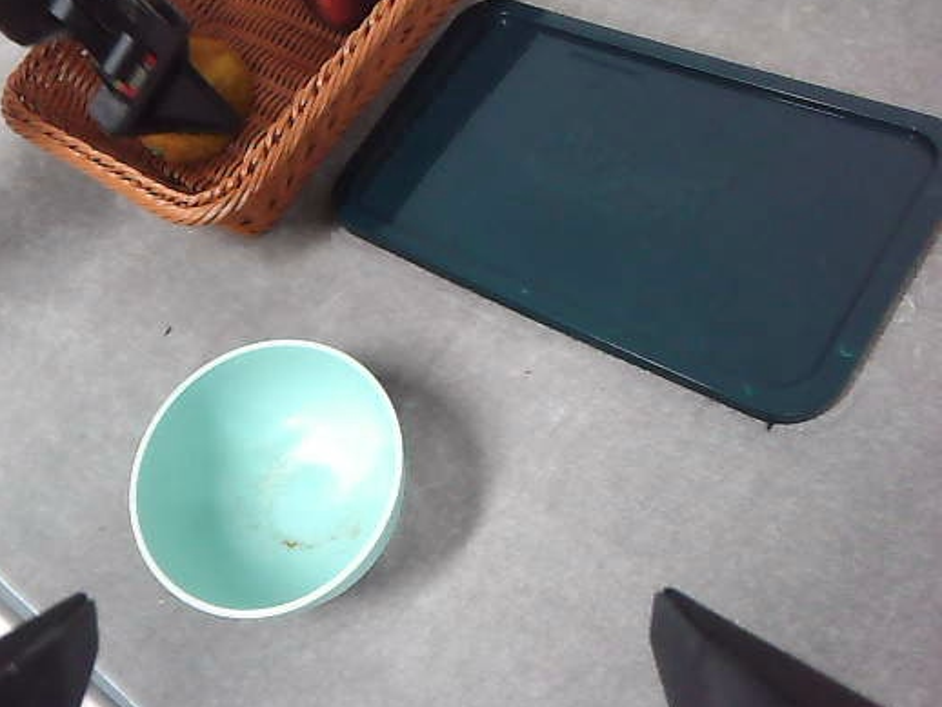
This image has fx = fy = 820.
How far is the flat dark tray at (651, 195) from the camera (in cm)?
41.5
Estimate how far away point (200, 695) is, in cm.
36.6
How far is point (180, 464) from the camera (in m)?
0.369
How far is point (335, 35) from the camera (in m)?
0.485
